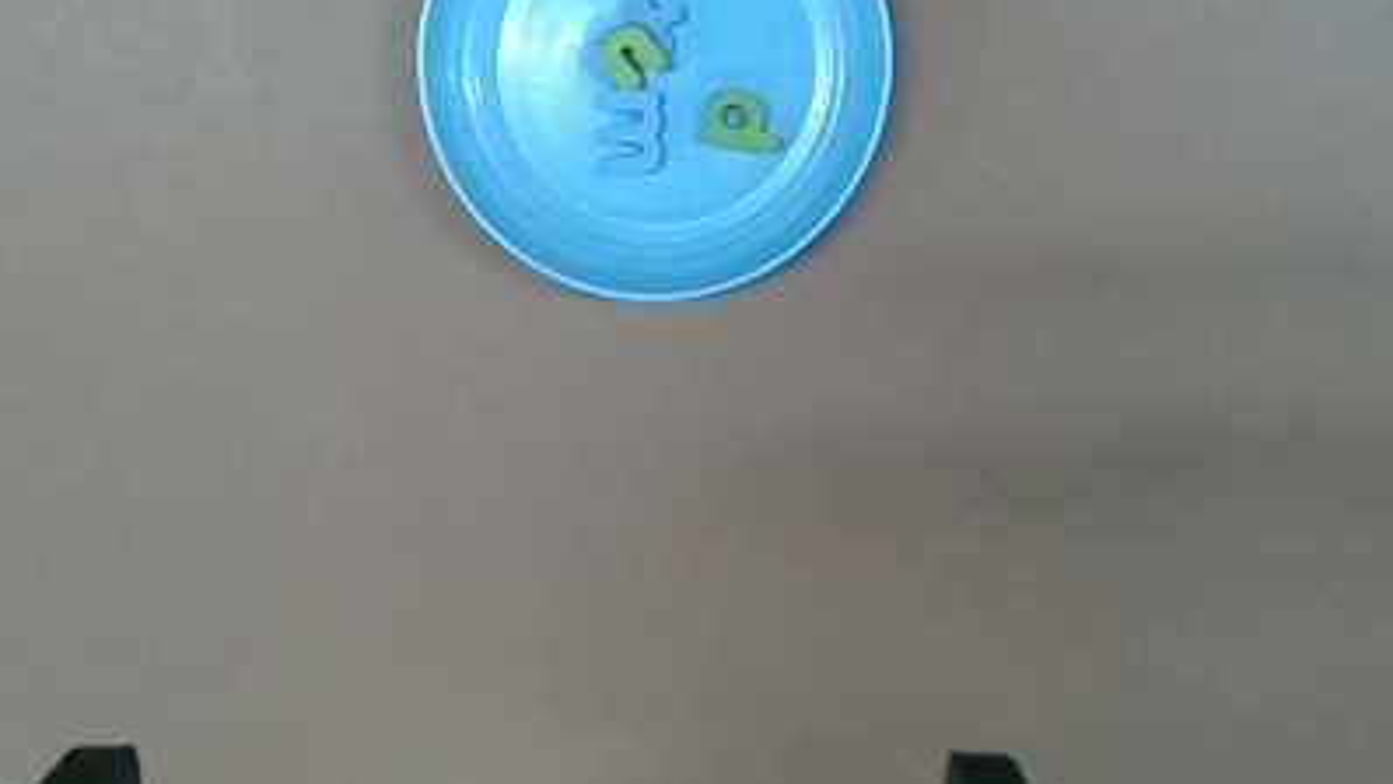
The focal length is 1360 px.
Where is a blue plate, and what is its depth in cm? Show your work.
Pixel: (547, 145)
Opposite edges: (418, 61), (894, 61)
Span in the image = 894 − 418 = 476 px
True span ≈ 20.0 cm
Depth = focal length × true span ÷ span in the image = 1360 × 20.0 ÷ 476 = 57.1 cm
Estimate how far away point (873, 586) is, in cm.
62.4
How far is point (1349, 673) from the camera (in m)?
0.625
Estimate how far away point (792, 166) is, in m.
0.586
